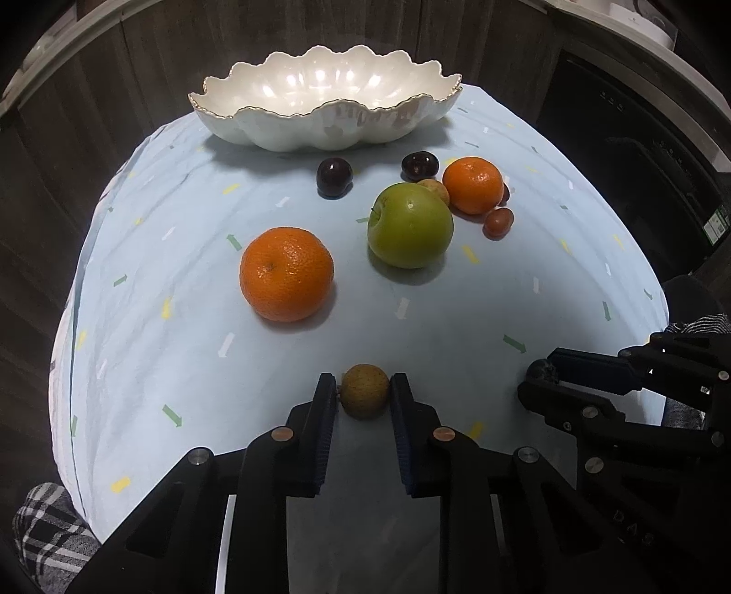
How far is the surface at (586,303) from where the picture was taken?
~0.154 meters

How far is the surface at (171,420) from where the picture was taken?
~0.114 meters

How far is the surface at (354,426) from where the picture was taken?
~0.120 meters

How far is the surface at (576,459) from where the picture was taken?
~0.106 meters

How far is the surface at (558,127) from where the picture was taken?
~0.504 meters

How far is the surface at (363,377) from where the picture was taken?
~0.115 meters

